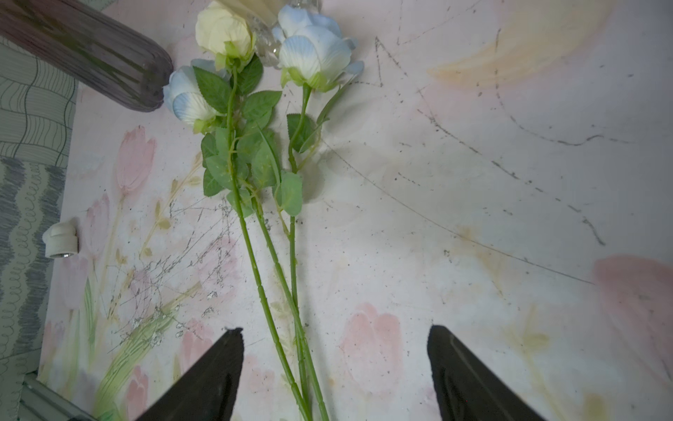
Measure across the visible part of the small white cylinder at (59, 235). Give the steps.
Physical size: about 6.0 cm
Edges: (58, 223), (63, 257)
Apparent size = sqrt((63 - 58)^2 + (257 - 223)^2) = 34 px
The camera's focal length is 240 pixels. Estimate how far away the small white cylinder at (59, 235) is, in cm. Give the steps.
Distance from the camera = focal length * physical size / apparent size = 240 * 6.0 / 34 = 42.4 cm
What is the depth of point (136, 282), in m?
0.351
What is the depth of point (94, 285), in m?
0.399
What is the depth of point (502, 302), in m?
0.169
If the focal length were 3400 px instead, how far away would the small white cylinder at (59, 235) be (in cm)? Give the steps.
Distance from the camera = focal length * physical size / apparent size = 3400 * 6.0 / 34 = 600.0 cm
